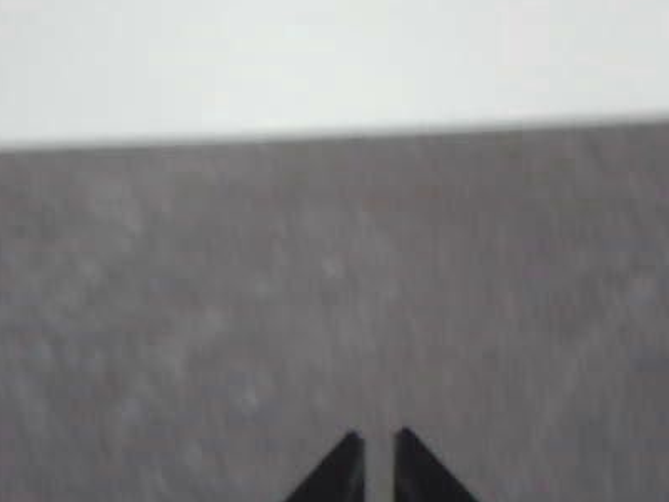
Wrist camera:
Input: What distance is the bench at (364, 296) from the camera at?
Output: That's 44.2 centimetres.
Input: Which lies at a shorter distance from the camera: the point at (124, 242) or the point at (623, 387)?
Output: The point at (623, 387) is closer to the camera.
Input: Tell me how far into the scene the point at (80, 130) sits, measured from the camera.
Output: Approximately 75.1 centimetres.
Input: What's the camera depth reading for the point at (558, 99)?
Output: Around 69.8 centimetres.
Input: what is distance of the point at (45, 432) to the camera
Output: I'd say 35.1 centimetres.
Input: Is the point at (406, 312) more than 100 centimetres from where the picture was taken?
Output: no
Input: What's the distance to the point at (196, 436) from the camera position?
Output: The depth is 34.0 centimetres.
